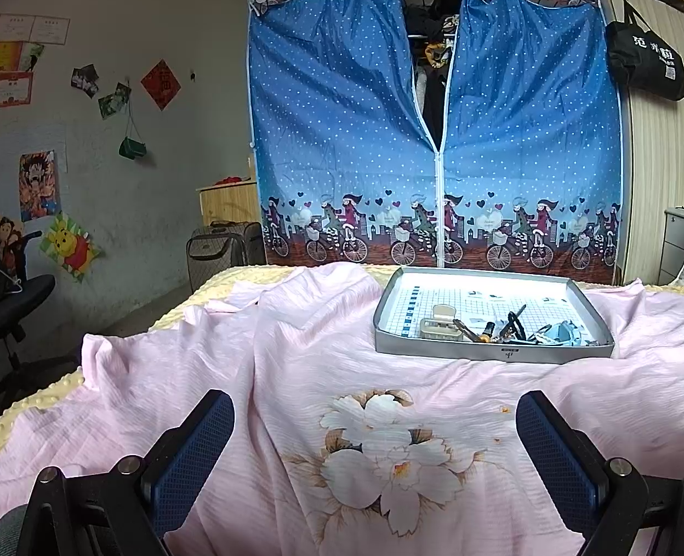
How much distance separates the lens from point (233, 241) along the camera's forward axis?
4.737 feet

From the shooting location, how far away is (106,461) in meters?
0.22

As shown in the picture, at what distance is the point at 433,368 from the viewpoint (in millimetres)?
396

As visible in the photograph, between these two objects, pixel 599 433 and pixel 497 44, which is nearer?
pixel 599 433

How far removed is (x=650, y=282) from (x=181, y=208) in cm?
301.4

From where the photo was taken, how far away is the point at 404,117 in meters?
1.13

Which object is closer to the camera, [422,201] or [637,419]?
[637,419]

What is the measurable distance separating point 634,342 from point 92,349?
0.76 meters

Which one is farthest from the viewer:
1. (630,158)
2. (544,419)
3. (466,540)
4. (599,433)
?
(630,158)

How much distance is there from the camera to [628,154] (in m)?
0.93

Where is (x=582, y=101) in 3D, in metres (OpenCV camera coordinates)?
(0.871, -0.683, 0.885)

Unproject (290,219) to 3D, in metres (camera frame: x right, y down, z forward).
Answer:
(-0.218, -0.245, 1.389)

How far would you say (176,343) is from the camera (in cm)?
40.2

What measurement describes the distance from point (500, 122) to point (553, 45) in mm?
418

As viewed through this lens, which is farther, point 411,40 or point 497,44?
point 411,40

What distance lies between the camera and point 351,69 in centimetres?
112.4

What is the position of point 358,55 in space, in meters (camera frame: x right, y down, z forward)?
(0.044, -0.856, 1.086)

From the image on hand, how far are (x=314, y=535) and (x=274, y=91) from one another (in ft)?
4.81

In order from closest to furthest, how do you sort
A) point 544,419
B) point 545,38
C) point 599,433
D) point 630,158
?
point 544,419, point 599,433, point 545,38, point 630,158

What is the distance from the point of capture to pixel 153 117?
1993 mm

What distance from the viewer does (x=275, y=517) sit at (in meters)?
0.17

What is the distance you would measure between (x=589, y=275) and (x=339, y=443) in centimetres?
131.9

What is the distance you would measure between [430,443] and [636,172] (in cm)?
144.4
